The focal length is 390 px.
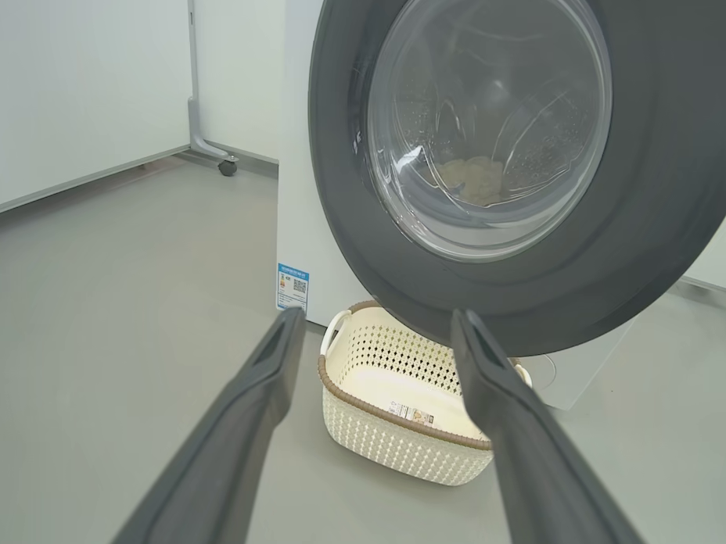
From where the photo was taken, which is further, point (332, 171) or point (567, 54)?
point (332, 171)

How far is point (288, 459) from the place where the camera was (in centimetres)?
56.9

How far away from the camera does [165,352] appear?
0.709 meters

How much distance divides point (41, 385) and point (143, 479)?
0.871 ft

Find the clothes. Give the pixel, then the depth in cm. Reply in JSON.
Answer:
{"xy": [473, 179], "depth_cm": 55.1}

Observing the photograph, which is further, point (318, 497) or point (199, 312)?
point (199, 312)

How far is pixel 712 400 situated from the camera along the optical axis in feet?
2.535

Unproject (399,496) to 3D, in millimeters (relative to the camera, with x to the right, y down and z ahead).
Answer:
(52, 319, 540)

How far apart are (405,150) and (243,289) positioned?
1.709 ft

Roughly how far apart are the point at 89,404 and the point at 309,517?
1.279 feet

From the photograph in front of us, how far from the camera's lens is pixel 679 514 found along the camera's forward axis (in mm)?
555

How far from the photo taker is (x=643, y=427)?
68.8cm

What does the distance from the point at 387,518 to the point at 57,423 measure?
507mm

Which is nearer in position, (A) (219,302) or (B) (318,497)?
(B) (318,497)

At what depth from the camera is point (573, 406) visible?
707 millimetres

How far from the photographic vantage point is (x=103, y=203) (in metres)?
1.149

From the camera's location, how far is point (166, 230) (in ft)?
3.503

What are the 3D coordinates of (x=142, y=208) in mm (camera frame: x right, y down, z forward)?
(-658, -190, 1149)
